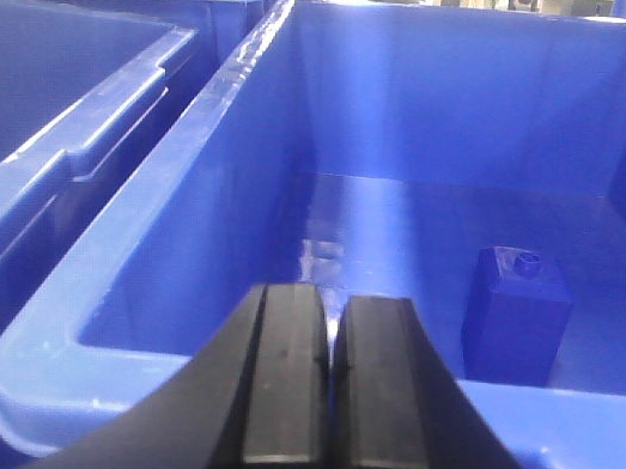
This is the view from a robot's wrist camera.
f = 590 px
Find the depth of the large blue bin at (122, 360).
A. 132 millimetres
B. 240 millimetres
A
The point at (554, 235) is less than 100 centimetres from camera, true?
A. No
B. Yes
B
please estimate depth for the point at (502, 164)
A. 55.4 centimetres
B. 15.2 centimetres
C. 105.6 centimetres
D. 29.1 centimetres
A
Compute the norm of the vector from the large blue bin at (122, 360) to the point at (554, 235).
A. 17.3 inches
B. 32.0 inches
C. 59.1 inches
A
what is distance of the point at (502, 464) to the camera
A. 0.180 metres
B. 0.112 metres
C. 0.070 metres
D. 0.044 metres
C
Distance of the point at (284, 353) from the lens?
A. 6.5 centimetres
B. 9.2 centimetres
B
